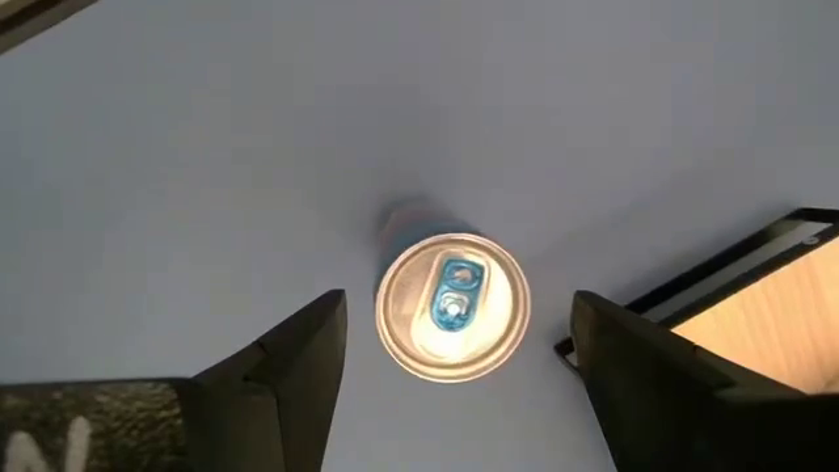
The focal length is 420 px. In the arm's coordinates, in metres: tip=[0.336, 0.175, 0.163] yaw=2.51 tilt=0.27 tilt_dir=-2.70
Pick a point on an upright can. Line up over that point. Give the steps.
Upright can: pixel (451, 308)
Going straight down, the gripper lands at: (442, 284)
Offset right in the image ≈ 0.003 m
Offset up in the image ≈ -0.008 m
Image right, in the arm's axes = (cos(yaw), sin(yaw)) = (cos(2.51), sin(2.51)) = (-0.807, 0.590)
Image up, in the arm's axes = (-sin(yaw), cos(yaw)) = (-0.590, -0.807)
Move = offset right × image right + offset up × image up = 0.003 × (-0.807, 0.590) + (-0.008) × (-0.590, -0.807) = (0.002, 0.008) m
Target = tip + move = (0.336, 0.175) + (0.002, 0.008) = (0.338, 0.183) m
Distance to move = √(0.002² + 0.008²) = 0.008 m
Lined up already (within 0.02 m)? 0.008 < 0.02, so yes
